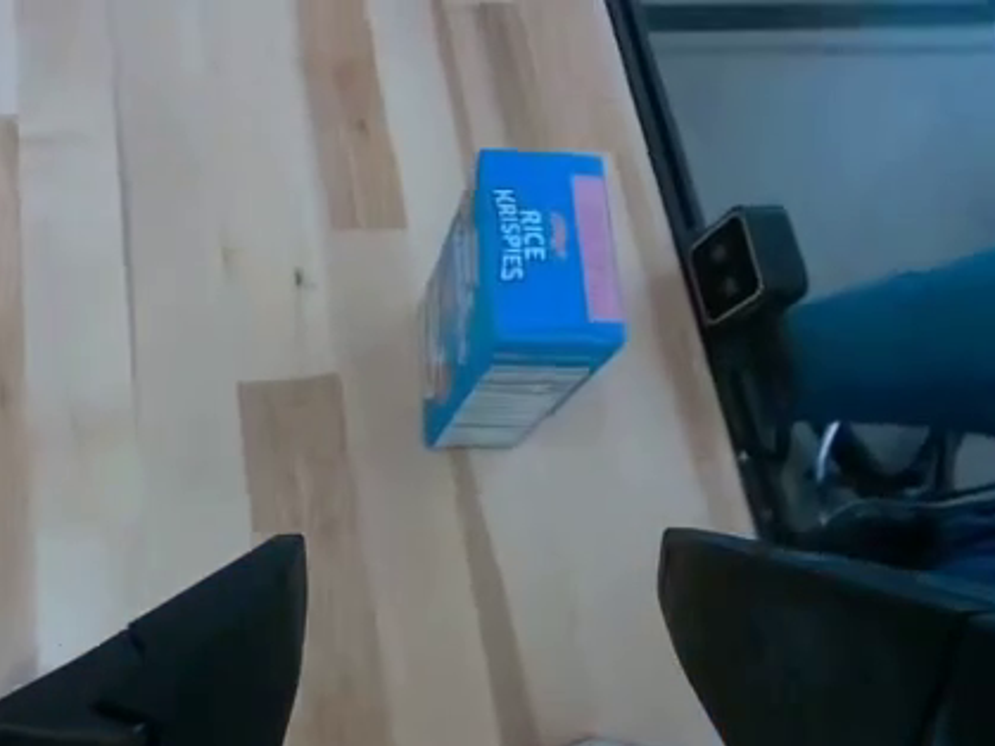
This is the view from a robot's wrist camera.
Along the gripper's own axes, the blue cereal box at x=523, y=324 is offset from the fingertips by 24 millimetres to the right, 6 millimetres up and 140 millimetres forward.
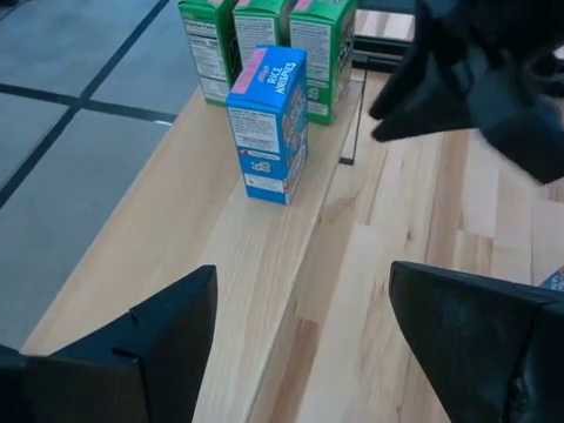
Along the gripper's own axes, the blue cereal box at x=267, y=100 is offset from the fingertips by 10 millimetres to the left, 39 millimetres up and 188 millimetres forward.
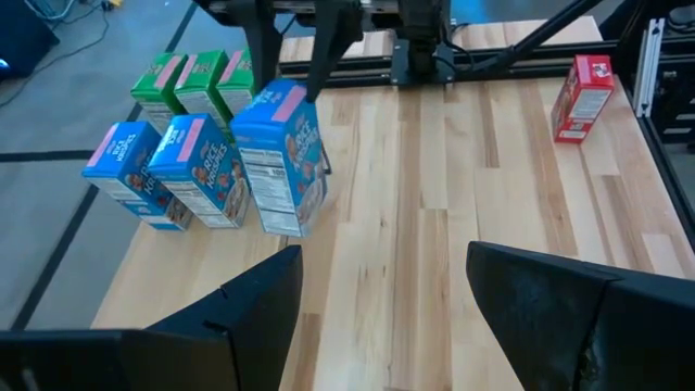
Along the gripper's own axes, the blue cereal box at x=276, y=125 is offset from the fingertips by 64 millimetres to the left, 19 millimetres up and 159 millimetres forward.
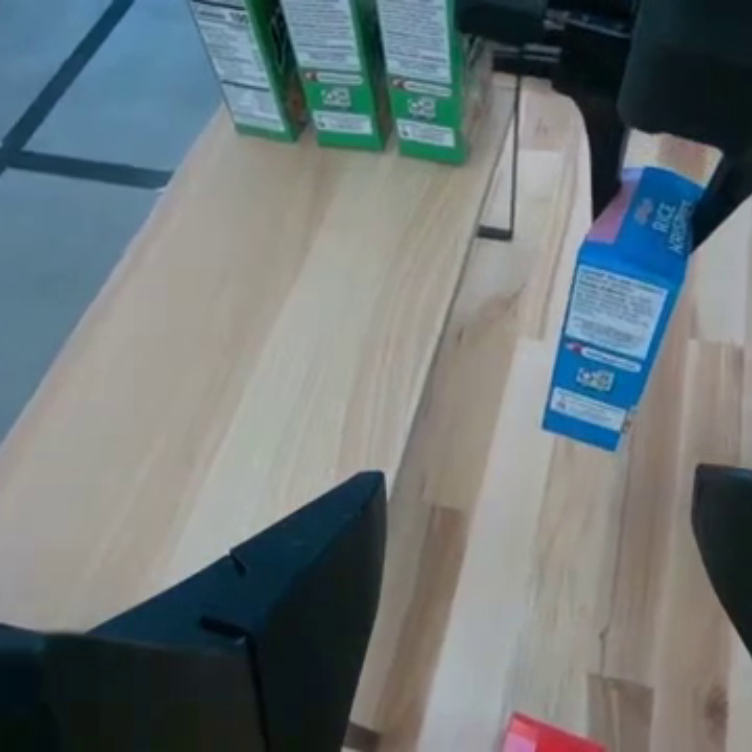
Along the gripper's own axes, the blue cereal box at x=638, y=243 is offset from the fingertips by 56 millimetres to the right, 15 millimetres up and 180 millimetres forward.
